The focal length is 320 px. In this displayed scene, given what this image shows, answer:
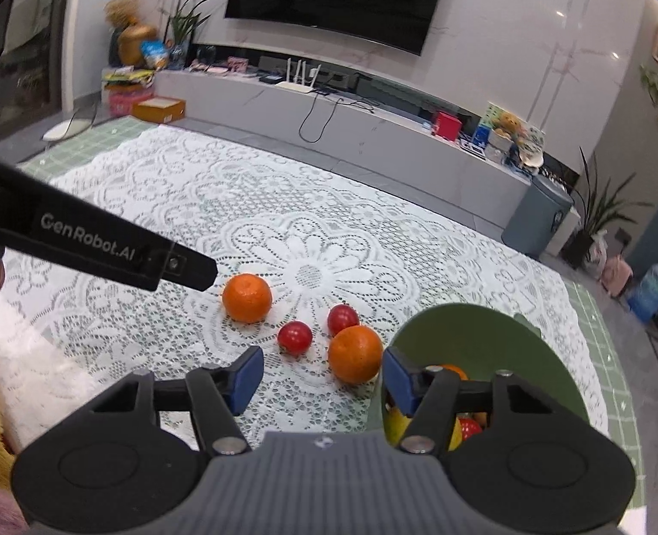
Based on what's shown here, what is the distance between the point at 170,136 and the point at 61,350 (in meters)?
0.502

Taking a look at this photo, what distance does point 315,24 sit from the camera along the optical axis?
4.712 feet

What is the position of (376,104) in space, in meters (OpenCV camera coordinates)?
(0.284, -0.965, 1.720)

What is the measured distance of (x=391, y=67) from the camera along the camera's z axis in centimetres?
156.3

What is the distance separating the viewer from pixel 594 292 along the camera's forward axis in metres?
1.467

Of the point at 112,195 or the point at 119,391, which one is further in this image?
the point at 112,195

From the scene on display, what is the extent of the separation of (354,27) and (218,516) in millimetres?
1927

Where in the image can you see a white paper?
(629, 528)

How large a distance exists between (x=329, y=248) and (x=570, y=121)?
6.327ft

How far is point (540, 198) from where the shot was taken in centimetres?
128.5

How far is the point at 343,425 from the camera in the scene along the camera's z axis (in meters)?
0.231

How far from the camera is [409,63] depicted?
4.964 feet

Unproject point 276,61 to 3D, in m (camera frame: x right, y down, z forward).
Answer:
(-0.321, -1.291, 1.699)

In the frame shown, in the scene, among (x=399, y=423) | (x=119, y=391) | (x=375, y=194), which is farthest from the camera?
(x=375, y=194)

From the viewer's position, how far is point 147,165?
45.8cm

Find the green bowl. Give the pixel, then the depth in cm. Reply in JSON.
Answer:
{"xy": [492, 331], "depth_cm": 25.2}

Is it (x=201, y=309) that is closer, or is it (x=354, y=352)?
(x=354, y=352)

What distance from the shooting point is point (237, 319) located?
10.60 inches

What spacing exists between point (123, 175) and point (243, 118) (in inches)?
59.50
